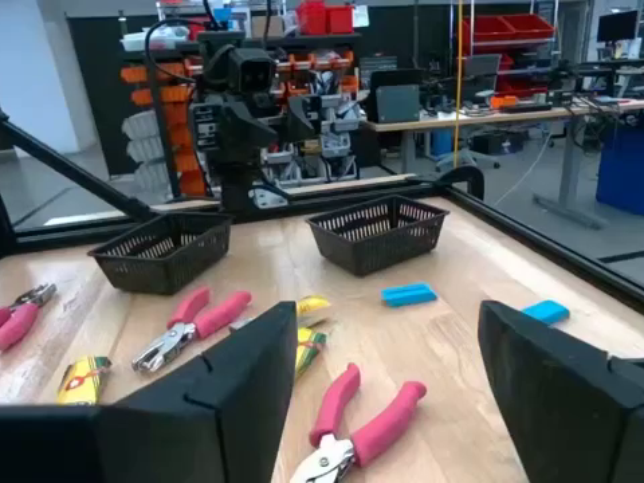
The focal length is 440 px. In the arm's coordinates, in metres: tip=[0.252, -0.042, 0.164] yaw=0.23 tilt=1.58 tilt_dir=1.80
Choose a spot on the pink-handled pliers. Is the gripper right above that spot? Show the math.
Pink-handled pliers: pixel (338, 454)
Where the gripper would land: below the image
Error right in the image ≈ -0.029 m
Error up in the image ≈ 0.110 m
Image right, in the arm's axes = (cos(yaw), sin(yaw)) = (cos(0.23), sin(0.23)) = (0.974, 0.228)
Image up, in the arm's axes = (-sin(yaw), cos(yaw)) = (-0.228, 0.974)
Move = error right * image right + error up * image up = -0.029 * (0.974, 0.228) + 0.110 * (-0.228, 0.974) = (-0.053, 0.101) m
New position = tip + move = (0.252, -0.042) + (-0.053, 0.101) = (0.199, 0.059) m
Length of the move = sqrt((-0.053)^2 + 0.101^2) = 0.114 m
Lined up (within 0.02 m)? 0.114 >= 0.02, so no
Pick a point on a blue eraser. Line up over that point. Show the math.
Blue eraser: pixel (411, 294)
Where the gripper would land: below the image
Error right in the image ≈ 0.043 m
Error up in the image ≈ 0.311 m
Image right, in the arm's axes = (cos(yaw), sin(yaw)) = (cos(0.23), sin(0.23)) = (0.974, 0.228)
Image up, in the arm's axes = (-sin(yaw), cos(yaw)) = (-0.228, 0.974)
Move = error right * image right + error up * image up = 0.043 * (0.974, 0.228) + 0.311 * (-0.228, 0.974) = (-0.029, 0.313) m
New position = tip + move = (0.252, -0.042) + (-0.029, 0.313) = (0.223, 0.271) m
Length of the move = sqrt((-0.029)^2 + 0.313^2) = 0.314 m
Lined up already (within 0.02 m)? 0.314 >= 0.02, so no
